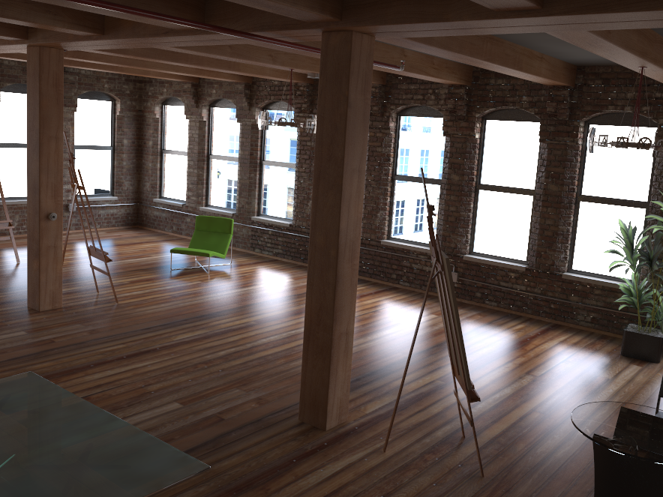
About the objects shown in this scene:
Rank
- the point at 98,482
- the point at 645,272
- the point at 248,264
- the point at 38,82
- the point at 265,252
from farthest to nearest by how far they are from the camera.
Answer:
1. the point at 265,252
2. the point at 248,264
3. the point at 645,272
4. the point at 38,82
5. the point at 98,482

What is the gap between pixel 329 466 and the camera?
15.6 ft

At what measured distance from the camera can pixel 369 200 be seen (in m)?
10.7

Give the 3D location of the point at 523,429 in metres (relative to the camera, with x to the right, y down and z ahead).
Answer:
(1.61, 1.51, 5.57)

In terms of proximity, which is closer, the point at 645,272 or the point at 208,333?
the point at 208,333

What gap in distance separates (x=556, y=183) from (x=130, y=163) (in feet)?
30.0

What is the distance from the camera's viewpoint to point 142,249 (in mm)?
12188

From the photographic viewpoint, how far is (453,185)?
9.71 m

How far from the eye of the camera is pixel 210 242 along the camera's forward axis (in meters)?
11.2

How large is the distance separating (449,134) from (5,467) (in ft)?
25.0

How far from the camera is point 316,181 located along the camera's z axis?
5.11 m

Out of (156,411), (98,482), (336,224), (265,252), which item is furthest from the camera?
(265,252)

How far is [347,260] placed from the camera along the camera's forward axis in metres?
5.16

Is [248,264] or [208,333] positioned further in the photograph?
[248,264]

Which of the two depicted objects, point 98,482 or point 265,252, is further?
point 265,252

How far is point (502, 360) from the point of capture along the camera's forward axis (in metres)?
7.29

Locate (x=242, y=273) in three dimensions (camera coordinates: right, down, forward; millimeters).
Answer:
(-1424, 407, 10695)

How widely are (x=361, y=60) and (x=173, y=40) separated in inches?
85.0

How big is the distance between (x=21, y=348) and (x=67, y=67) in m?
7.73

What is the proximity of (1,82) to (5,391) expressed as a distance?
9.26m

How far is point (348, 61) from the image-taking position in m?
4.81

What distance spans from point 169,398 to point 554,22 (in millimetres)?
4207

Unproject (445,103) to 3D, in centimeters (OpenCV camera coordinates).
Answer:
(167, -211, 960)
